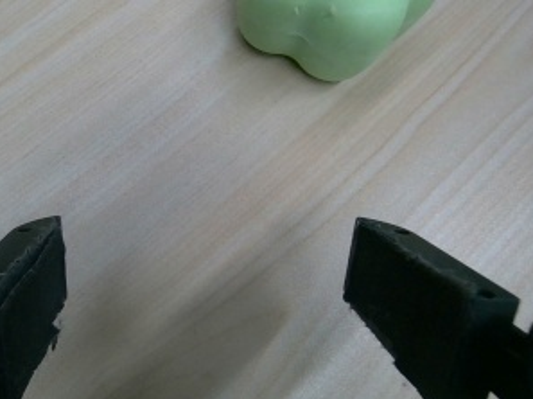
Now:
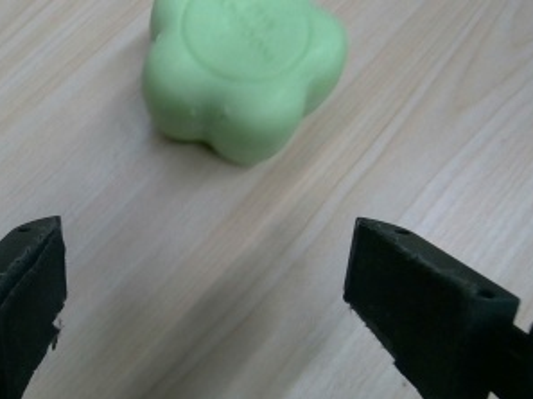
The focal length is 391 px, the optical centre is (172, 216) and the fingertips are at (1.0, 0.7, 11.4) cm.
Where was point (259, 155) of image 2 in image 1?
[349, 66]
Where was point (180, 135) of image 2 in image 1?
[266, 47]
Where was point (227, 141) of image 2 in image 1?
[322, 45]
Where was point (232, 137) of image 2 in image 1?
[330, 40]
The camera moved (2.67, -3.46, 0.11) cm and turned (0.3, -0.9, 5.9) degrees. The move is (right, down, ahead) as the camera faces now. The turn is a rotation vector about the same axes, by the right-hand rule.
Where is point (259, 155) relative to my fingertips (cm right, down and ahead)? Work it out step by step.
Same point in image 1: (349, 66)
Lens distortion: small
With the camera's turn undone = (349, 66) rotated by (-0.3, 0.9, -5.9) degrees = (340, 50)
Parallax in y = 50 - 155 = -105 px
Pixels from centre = 50 - 216 = -166 px
Depth = (focal length × move down - pixels from centre × move ahead) / parallax = (391 × (-3.46) - (-166) × 0.11) / (-105) = (-1352.86 - (-18.26)) / (-105) = -1334.6 / (-105) = 12.7 cm
Right of the camera = (x - centre x) × depth / focal length = (259 - 172) × 12.7 / 391 = 2.8 cm
Down from the camera = (y - centre y) × depth / focal length = (155 - 216) × 12.7 / 391 = -2.0 cm
Offset = (right, down, depth) - fingertips = (2.8, -2.0, 12.7) - (1.0, 0.7, 11.4) = (1.8, -2.7, 1.3) cm
If I closed now, would that point be between the fingertips? no
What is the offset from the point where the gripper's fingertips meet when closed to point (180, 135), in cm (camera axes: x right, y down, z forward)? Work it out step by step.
Same point in image 1: (266, 47)
Lens distortion: small
With the camera's turn undone = (266, 47) rotated by (-0.3, 0.9, -5.9) degrees = (254, 40)
Parallax in y = 40 - 135 = -95 px
Pixels from centre = 40 - 216 = -176 px
Depth = (focal length × move down - pixels from centre × move ahead) / parallax = (391 × (-3.46) - (-176) × 0.11) / (-95) = (-1352.86 - (-19.36)) / (-95) = -1333.5 / (-95) = 14.0 cm
Right of the camera = (x - centre x) × depth / focal length = (180 - 172) × 14.0 / 391 = 0.3 cm
Down from the camera = (y - centre y) × depth / focal length = (135 - 216) × 14.0 / 391 = -2.9 cm
Offset = (right, down, depth) - fingertips = (0.3, -2.9, 14.0) - (1.0, 0.7, 11.4) = (-0.7, -3.6, 2.6) cm
If I closed now, would that point be between the fingertips? no
